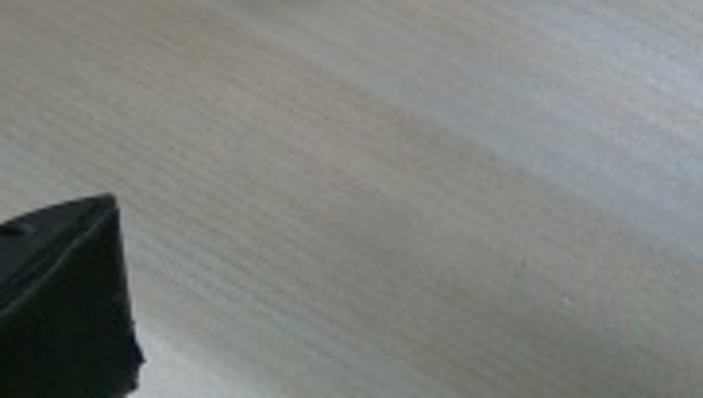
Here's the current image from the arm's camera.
Operator: distance camera the spot at pixel column 353, row 133
Robot: About 170 millimetres.
Operator: I'd like to know the distance between the spot at pixel column 554, row 179 and the spot at pixel column 314, row 338.
Robot: About 54 millimetres.
Operator: How far is it from the spot at pixel column 264, row 164 over to the spot at pixel column 480, row 330?
Robot: About 55 millimetres.
Operator: Find the depth of the spot at pixel column 256, row 52.
Robot: About 180 millimetres.
Operator: From the camera, how far is the spot at pixel column 480, row 330?
Robot: About 154 millimetres.
Operator: Need depth of the spot at pixel column 314, row 338 from the camera.
Robot: About 161 millimetres.
Operator: What's the camera depth reading for the spot at pixel column 554, row 179?
Robot: About 158 millimetres.
